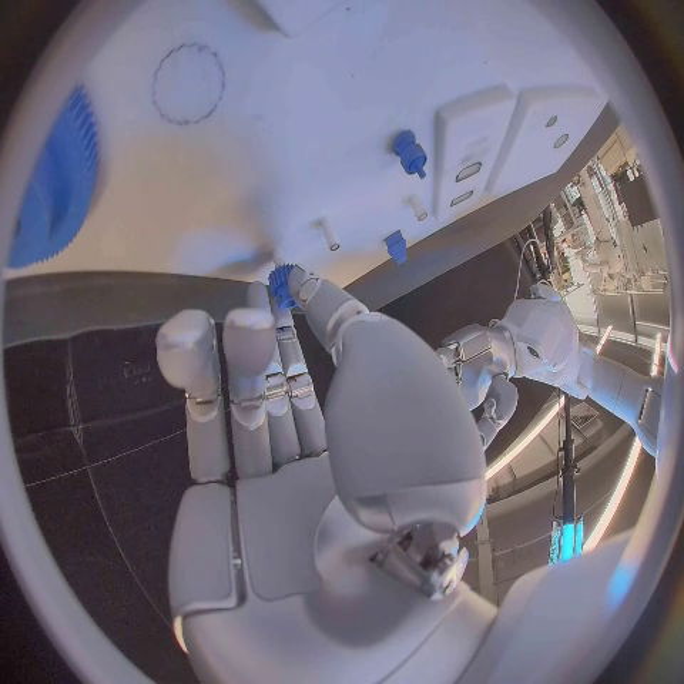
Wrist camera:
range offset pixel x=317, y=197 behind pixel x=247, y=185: 1 in
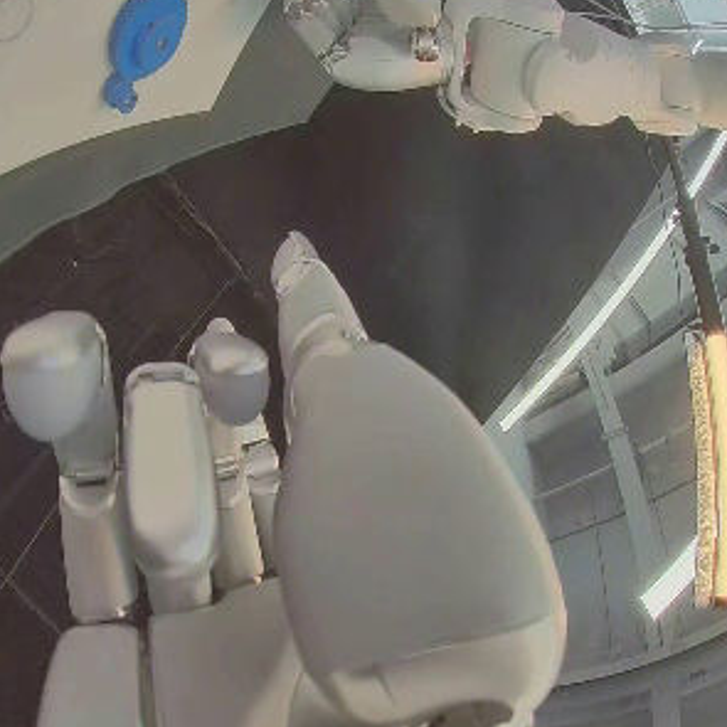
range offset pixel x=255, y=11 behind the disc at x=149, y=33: 4 in
